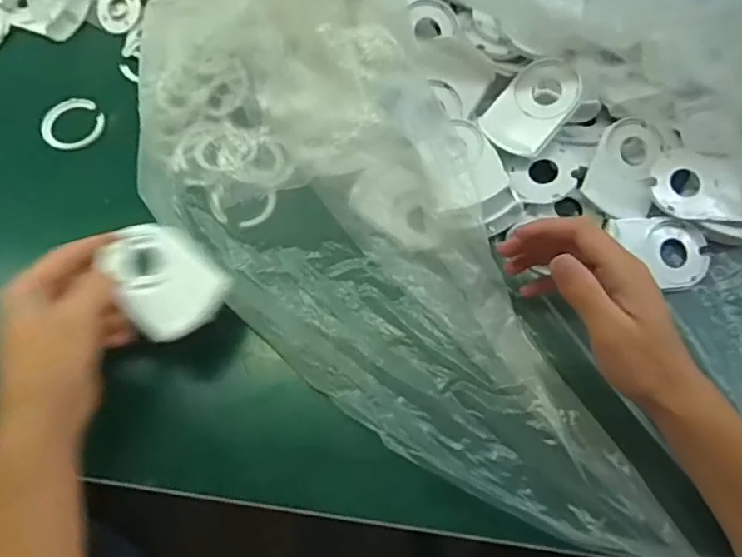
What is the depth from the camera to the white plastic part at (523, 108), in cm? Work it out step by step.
Edge pixels: (570, 66), (497, 147)
Actual span across the view ~ 8.6 cm
Span in pixels = sqrt((570 - 497)**2 + (147 - 66)**2) = 109 px
Focal length ~ 600 px
Distance from the camera = focal length * actual span / span in pixels = 600 * 8.6 / 109 = 47.3 cm
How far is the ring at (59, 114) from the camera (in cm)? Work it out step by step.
Edge pixels: (40, 124), (106, 124)
Actual span across the view ~ 5.8 cm
Span in pixels = 106 - 40 = 66 px
Distance from the camera = focal length * actual span / span in pixels = 600 * 5.8 / 66 = 52.7 cm
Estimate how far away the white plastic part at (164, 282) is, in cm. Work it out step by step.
Edge pixels: (115, 231), (206, 324)
Actual span across the view ~ 8.9 cm
Span in pixels = sqrt((206 - 115)**2 + (324 - 231)**2) = 130 px
Distance from the camera = focal length * actual span / span in pixels = 600 * 8.9 / 130 = 41.1 cm
